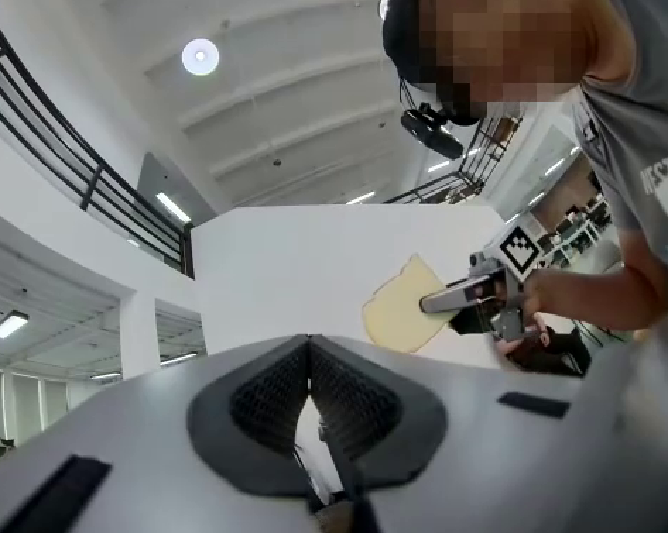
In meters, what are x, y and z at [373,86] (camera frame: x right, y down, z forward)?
(1.238, -4.733, 4.558)

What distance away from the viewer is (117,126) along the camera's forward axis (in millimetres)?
1634

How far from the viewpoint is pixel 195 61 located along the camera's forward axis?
167.2 cm

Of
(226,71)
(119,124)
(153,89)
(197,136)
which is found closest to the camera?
(119,124)

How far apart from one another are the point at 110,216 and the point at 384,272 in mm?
2919

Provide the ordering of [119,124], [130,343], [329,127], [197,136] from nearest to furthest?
[130,343], [119,124], [197,136], [329,127]

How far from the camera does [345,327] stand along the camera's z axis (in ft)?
7.318

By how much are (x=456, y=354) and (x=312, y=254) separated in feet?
6.054

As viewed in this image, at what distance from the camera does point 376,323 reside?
0.313 m

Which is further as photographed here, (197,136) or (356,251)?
(197,136)

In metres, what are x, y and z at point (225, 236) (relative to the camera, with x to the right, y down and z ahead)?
(-1.487, -0.393, 2.675)

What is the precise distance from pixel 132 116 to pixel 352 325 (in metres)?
4.041

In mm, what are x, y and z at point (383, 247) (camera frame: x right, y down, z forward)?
(588, -218, 2541)

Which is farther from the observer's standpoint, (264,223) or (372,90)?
(372,90)

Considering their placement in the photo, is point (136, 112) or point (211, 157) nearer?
point (136, 112)

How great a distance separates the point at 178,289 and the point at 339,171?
6189 mm

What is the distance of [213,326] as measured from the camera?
2.238 m

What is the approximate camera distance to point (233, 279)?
244.2 cm

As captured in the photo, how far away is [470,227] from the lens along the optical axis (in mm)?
2597

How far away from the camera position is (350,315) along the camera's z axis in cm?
227.8

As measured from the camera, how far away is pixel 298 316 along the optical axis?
227.8 cm

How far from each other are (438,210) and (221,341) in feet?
10.242

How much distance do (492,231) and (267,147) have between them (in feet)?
16.914
